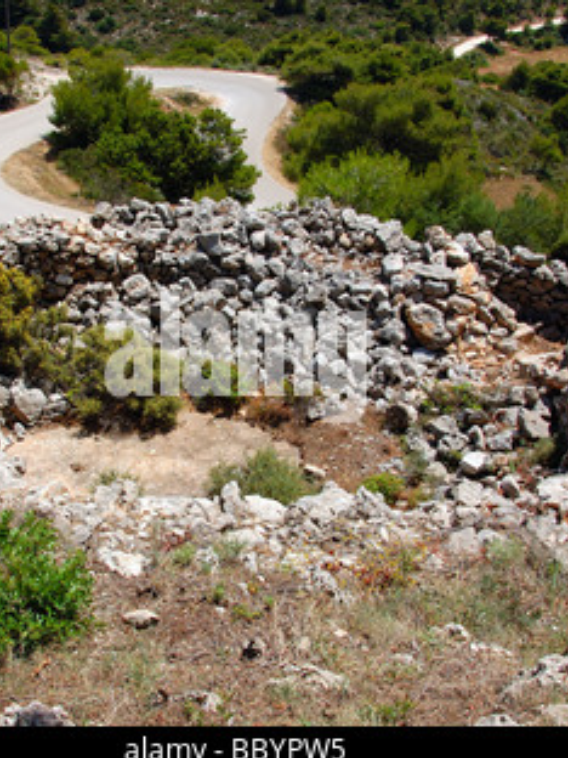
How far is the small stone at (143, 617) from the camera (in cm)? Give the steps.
Opposite edges: (123, 622), (159, 615)
True size ≈ 32.5 cm
Apparent size = √((159 - 123)² + (622 - 615)²) = 37 px
Focal length ≈ 670 px
Distance = focal length × true size / apparent size = 670 × 32.5 / 37 = 588.5 cm
